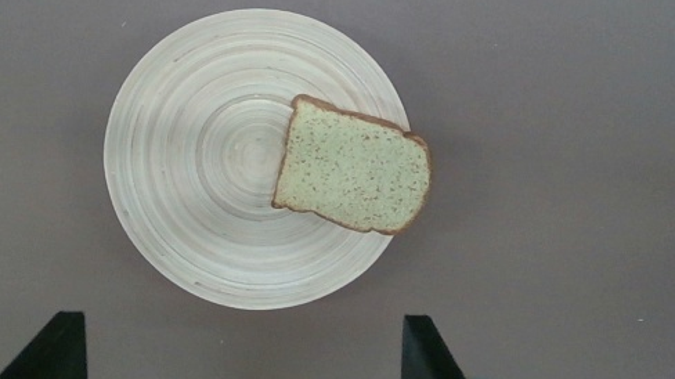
> Estimate how far from the lens the bread located at (x=352, y=170) is.
50.9 centimeters
> Give me the width of the bread located at (x=352, y=170), please.
13.9 centimeters
> Determine the distance from the plate located at (x=198, y=122) to the bread located at (x=352, y=170).
16.0 centimeters
